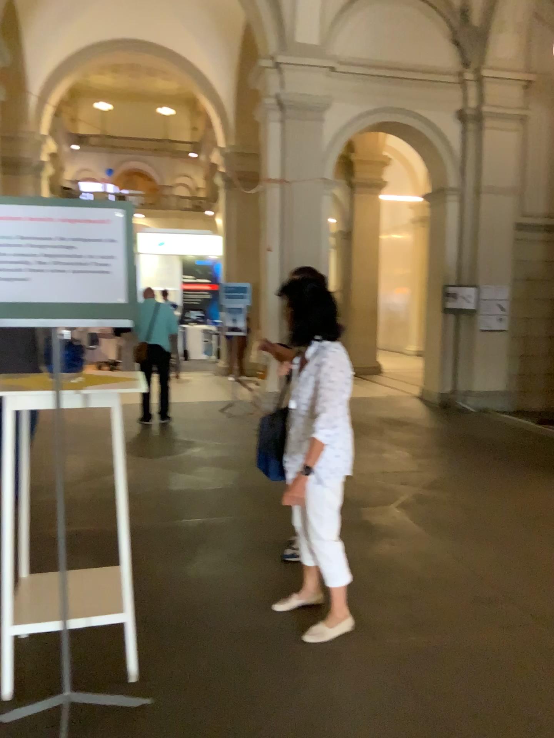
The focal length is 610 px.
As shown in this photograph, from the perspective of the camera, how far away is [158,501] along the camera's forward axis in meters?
4.67

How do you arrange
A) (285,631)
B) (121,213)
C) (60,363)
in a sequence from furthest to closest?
(285,631), (60,363), (121,213)

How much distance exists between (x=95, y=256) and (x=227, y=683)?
66.9 inches

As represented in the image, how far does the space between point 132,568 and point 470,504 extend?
99.4 inches

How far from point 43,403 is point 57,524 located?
0.48m

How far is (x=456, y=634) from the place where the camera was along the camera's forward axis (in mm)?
2771

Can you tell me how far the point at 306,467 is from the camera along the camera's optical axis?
104 inches

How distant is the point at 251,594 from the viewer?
3109mm

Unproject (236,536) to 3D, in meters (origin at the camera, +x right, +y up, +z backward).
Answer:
(-0.27, -1.09, -3.94)

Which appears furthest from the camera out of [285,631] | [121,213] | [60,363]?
[285,631]

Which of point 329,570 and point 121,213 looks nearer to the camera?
point 121,213

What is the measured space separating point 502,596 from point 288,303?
191cm

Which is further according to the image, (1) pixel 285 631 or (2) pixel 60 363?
(1) pixel 285 631

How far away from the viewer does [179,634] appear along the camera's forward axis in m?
2.74

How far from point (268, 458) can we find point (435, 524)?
5.90 feet

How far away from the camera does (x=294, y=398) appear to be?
8.95 feet

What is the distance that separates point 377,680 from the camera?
2430mm

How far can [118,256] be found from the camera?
77.0 inches

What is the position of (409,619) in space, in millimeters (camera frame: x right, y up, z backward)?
(622, -1196, -2889)

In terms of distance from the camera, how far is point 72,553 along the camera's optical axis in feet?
11.7

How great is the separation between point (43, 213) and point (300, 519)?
5.76 feet

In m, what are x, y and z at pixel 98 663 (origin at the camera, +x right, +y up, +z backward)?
(-0.74, -1.22, -2.51)
